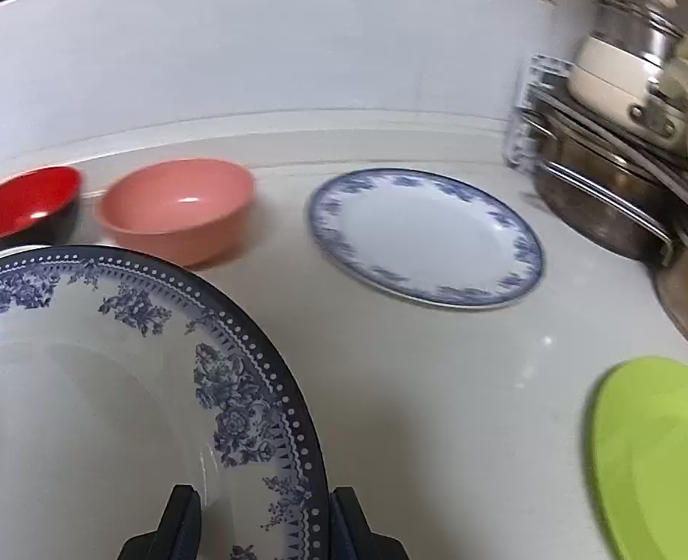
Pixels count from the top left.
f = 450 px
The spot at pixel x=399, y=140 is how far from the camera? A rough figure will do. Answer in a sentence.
It's roughly 51 cm from the lens.
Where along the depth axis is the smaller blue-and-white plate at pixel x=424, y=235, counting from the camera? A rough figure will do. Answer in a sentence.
The camera is 40 cm from the smaller blue-and-white plate at pixel x=424, y=235.
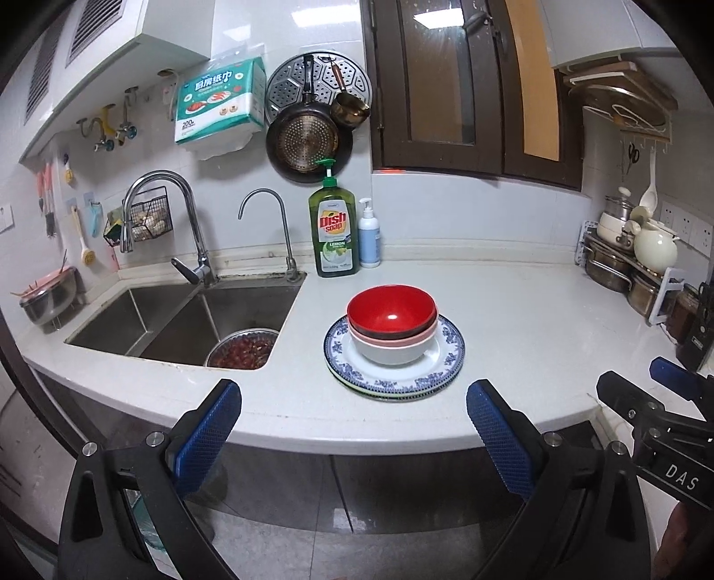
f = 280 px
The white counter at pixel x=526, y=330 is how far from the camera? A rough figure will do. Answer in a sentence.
It's roughly 43 cm from the lens.
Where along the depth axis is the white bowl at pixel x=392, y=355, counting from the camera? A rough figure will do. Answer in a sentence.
The camera is 33 cm from the white bowl at pixel x=392, y=355.
